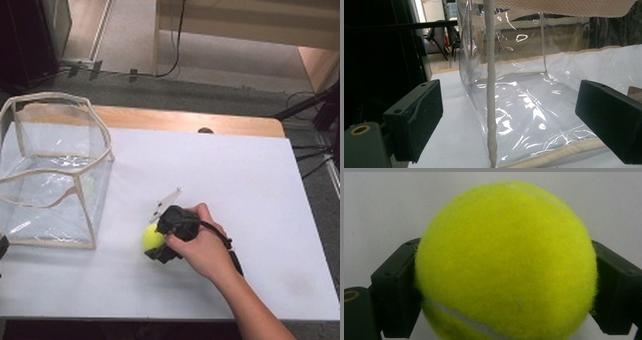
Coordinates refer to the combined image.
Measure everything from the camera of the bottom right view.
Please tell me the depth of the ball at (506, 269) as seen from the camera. 6.5 cm
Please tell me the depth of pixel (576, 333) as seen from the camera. 11.6 cm
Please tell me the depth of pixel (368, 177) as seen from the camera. 13.5 cm
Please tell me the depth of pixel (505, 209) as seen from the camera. 6.9 cm
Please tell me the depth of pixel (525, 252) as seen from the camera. 6.6 cm
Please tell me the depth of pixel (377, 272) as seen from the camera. 7.2 cm
